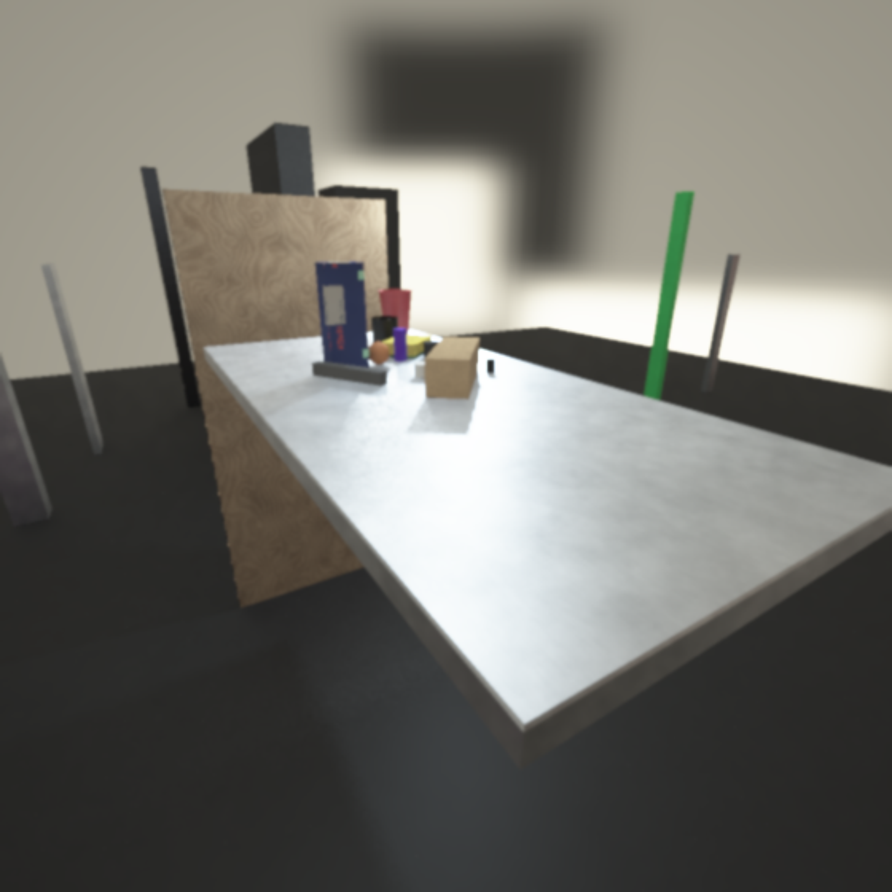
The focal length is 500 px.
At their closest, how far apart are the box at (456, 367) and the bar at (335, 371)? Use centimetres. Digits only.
7.5

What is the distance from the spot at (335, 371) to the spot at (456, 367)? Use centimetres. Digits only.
23.9

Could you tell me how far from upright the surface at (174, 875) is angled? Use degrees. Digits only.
90

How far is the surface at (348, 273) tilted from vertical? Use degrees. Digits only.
0

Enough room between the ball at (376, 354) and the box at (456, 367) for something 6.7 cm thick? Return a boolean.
true

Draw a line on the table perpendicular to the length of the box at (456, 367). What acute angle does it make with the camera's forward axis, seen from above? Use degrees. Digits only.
82

